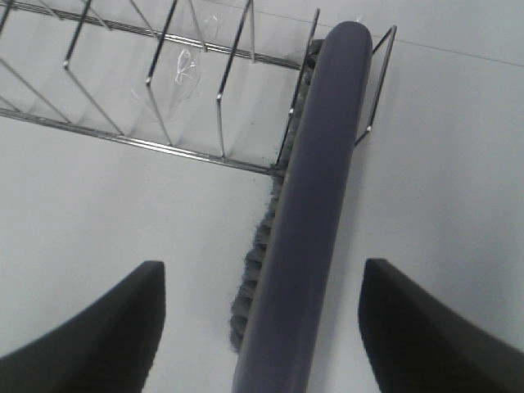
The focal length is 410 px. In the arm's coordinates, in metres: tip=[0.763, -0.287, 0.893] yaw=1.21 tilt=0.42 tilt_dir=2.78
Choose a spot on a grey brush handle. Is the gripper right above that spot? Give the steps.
Grey brush handle: at (275, 356)
Where the gripper would land: (256, 239)
Offset right in the picture ≈ 0.008 m
Offset up in the picture ≈ -0.044 m
Picture right, in the arm's axes = (cos(yaw), sin(yaw)) = (cos(1.21), sin(1.21)) = (0.353, 0.936)
Picture up, in the arm's axes = (-sin(yaw), cos(yaw)) = (-0.936, 0.353)
Move = offset right × picture right + offset up × picture up = 0.008 × (0.353, 0.936) + (-0.044) × (-0.936, 0.353) = (0.044, -0.008) m
New position = tip + move = (0.763, -0.287) + (0.044, -0.008) = (0.807, -0.295) m
Distance to move = √(0.044² + (-0.008)²) = 0.045 m
Lined up (within 0.02 m)? 0.045 ≥ 0.02, so no
